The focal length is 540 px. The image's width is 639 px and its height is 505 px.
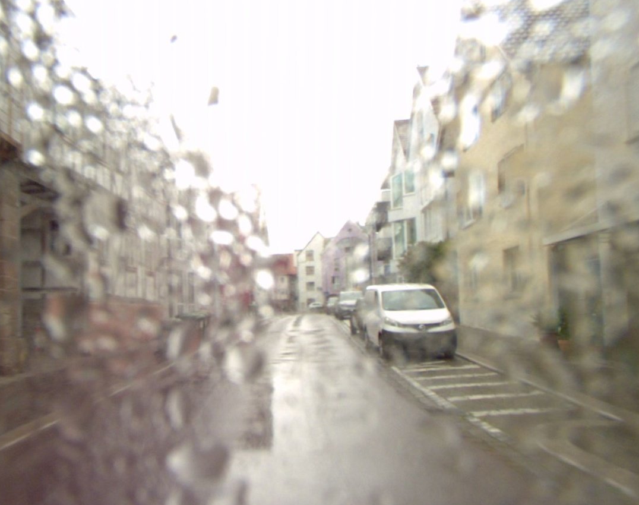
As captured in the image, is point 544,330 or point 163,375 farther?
point 544,330

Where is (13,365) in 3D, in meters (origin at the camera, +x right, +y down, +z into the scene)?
(-6.17, 2.23, 9.64)

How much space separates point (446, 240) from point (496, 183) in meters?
13.3

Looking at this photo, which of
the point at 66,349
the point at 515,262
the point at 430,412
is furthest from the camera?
the point at 515,262

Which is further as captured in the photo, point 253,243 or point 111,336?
point 253,243

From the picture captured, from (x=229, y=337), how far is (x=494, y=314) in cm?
966

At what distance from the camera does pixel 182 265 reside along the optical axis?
95.6ft

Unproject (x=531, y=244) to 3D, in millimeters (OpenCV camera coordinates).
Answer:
(5373, -117, 16396)

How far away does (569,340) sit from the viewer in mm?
13958

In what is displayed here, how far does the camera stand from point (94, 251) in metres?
14.1

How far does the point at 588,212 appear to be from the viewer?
16.1 meters

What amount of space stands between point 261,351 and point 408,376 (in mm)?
6400

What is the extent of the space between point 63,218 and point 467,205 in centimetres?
1587

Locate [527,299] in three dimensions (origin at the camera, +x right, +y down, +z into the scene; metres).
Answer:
(5.49, 1.41, 16.91)

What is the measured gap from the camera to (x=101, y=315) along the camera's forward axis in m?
14.1

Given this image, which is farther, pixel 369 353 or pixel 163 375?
pixel 369 353

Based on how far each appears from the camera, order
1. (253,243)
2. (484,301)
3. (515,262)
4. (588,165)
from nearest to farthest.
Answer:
(588,165)
(515,262)
(484,301)
(253,243)

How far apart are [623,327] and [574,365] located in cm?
184

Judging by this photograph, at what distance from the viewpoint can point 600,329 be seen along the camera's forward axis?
13317mm

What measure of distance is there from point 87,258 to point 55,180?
2.71 metres

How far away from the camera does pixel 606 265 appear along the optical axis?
41.9ft

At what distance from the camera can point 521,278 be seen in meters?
17.9

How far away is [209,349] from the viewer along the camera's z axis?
16.6 metres
